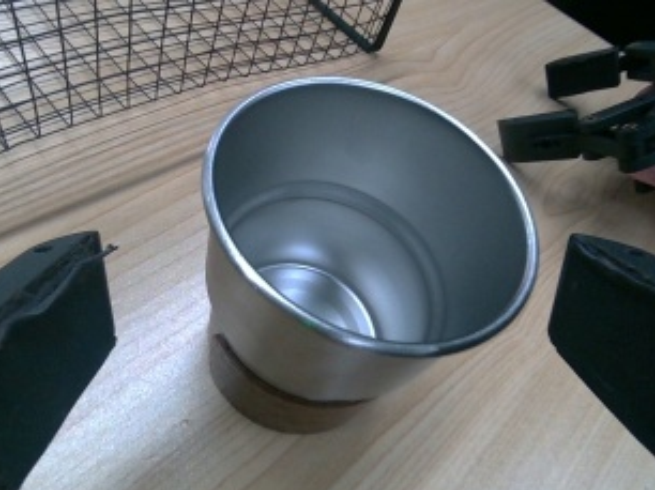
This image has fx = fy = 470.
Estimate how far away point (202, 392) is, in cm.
15.3
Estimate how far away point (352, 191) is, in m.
0.15
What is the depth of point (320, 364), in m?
0.10
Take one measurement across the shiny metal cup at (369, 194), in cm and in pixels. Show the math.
Actual size ≈ 8.4 cm
Edge pixels: (366, 83), (375, 397)
Size in pixels = √((375 − 366)² + (397 − 83)²) = 314 px
